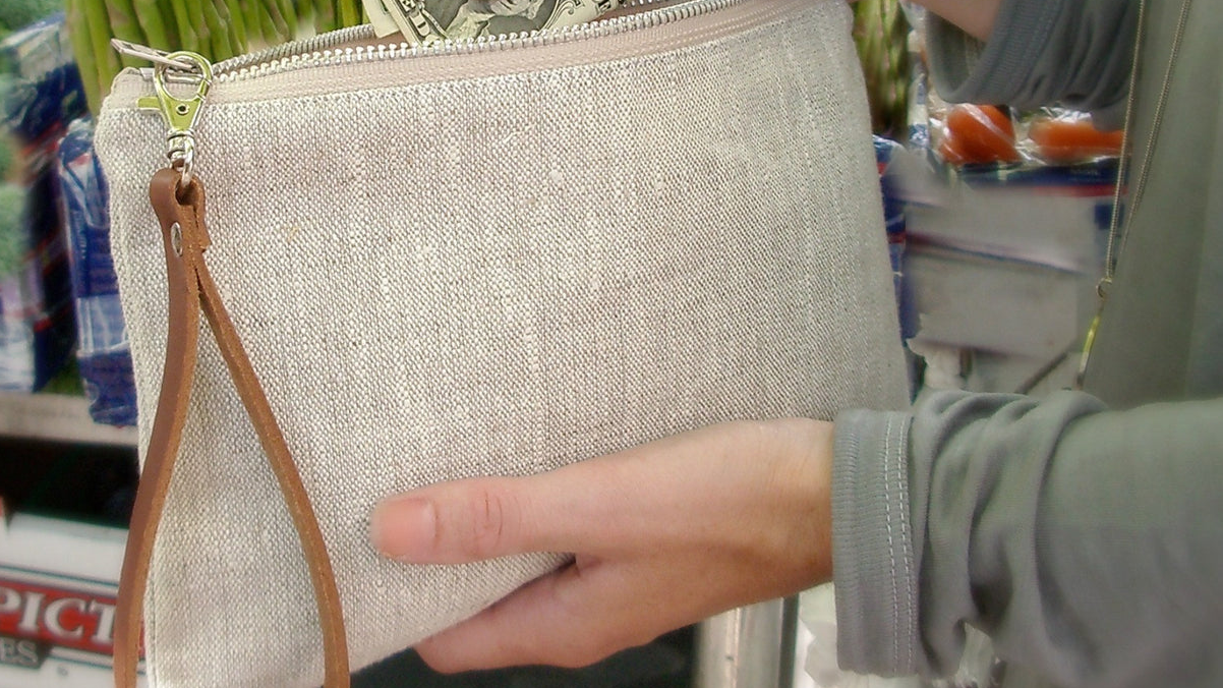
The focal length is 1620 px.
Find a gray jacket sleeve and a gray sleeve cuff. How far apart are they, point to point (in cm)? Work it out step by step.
Gray jacket sleeve: at (1058, 3), depth ≈ 59.5 cm
Gray sleeve cuff: at (875, 546), depth ≈ 46.2 cm
Difference across the image ≈ 19.5 cm
Depth difference = 59.5 − 46.2 = 13.3 cm
Distance = √(difference across the image² + depth difference²) = √(19.5² + 13.3²) = 23.6 cm
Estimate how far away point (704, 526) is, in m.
0.495
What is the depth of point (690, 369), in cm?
51.9
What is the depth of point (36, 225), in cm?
72.2
